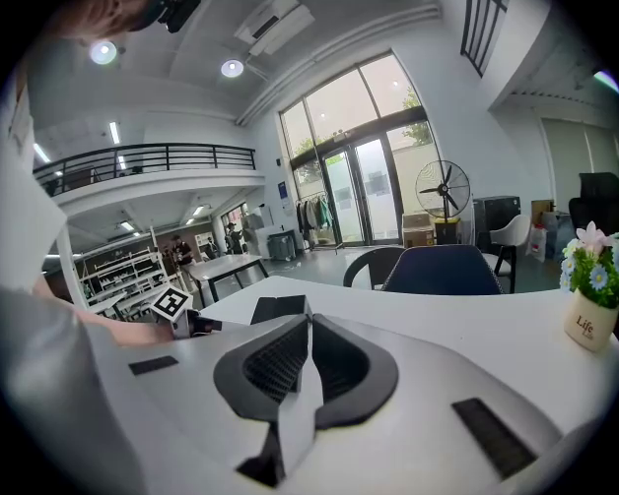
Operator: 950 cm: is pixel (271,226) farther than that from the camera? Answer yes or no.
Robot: no
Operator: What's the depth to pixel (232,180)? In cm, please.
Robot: The camera is 360.7 cm from pixel (232,180).
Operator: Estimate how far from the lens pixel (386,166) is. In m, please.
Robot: I'd estimate 2.591 m.
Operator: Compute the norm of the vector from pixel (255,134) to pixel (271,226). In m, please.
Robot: Around 3.176 m, point to point.
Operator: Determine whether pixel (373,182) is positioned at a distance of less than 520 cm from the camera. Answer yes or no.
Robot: yes
